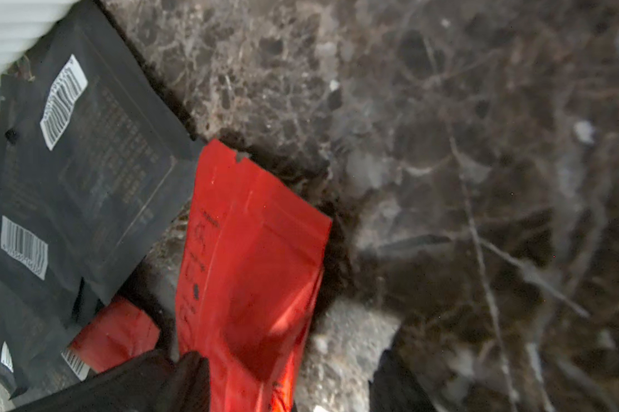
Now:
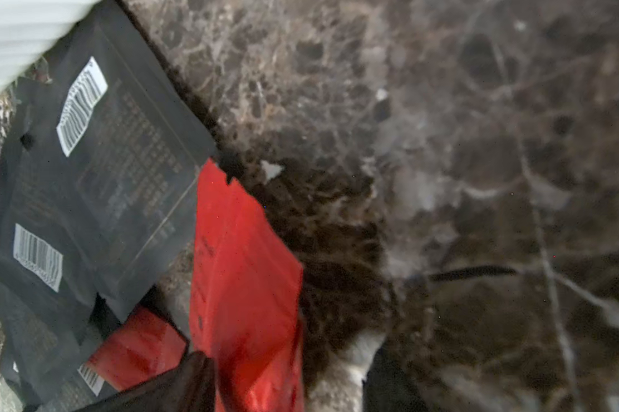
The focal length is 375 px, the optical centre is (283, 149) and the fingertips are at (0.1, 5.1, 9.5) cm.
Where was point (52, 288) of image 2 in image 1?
[39, 277]
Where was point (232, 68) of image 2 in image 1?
[203, 63]
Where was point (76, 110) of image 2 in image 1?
[58, 106]
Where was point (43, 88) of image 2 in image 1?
[25, 85]
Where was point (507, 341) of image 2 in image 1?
[444, 302]
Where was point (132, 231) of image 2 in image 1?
[113, 219]
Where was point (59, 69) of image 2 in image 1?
[41, 67]
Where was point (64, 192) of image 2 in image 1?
[48, 184]
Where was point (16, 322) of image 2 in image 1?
[6, 308]
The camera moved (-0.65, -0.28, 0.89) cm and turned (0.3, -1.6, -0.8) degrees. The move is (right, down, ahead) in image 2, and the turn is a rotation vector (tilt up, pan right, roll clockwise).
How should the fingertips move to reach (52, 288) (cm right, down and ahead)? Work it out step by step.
Same point in image 1: (39, 277)
Lens distortion: small
Corrected for the turn = (39, 277) rotated by (-0.3, 1.6, 0.8) degrees = (51, 274)
Parallax in y = 274 - 288 = -14 px
Pixels from centre = 274 - 149 = 125 px
Depth = (focal length * move down - pixels from centre * move ahead) / parallax = (375 * (-0.28) - 125 * 0.89) / (-14) = (-105 - 111.25) / (-14) = -216.25 / (-14) = 15.4 cm
Right of the camera: about -9.5 cm
Down from the camera: about 5.3 cm
Offset = (right, down, depth) - fingertips = (-9.5, 5.3, 15.4) - (0.1, 5.1, 9.5) = (-9.6, 0.2, 5.9) cm
Would the fingertips close on that exact spot? no
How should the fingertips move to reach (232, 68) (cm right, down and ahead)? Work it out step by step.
Same point in image 1: (203, 63)
Lens distortion: small
Corrected for the turn = (203, 63) rotated by (-0.3, 1.6, 0.8) degrees = (215, 65)
Parallax in x = 215 - 232 = -17 px
Pixels from centre = 215 - 283 = -68 px
Depth = (focal length * move right - pixels from centre * move ahead) / parallax = (375 * (-0.65) - (-68) * 0.89) / (-17) = (-243.75 - (-60.52)) / (-17) = -183.23 / (-17) = 10.8 cm
Right of the camera = (x - centre x) * depth / focal length = (232 - 283) * 10.8 / 375 = -1.5 cm
Down from the camera = (y - centre y) * depth / focal length = (68 - 149) * 10.8 / 375 = -2.3 cm
Offset = (right, down, depth) - fingertips = (-1.5, -2.3, 10.8) - (0.1, 5.1, 9.5) = (-1.6, -7.4, 1.3) cm
Would the fingertips close on that exact spot? no
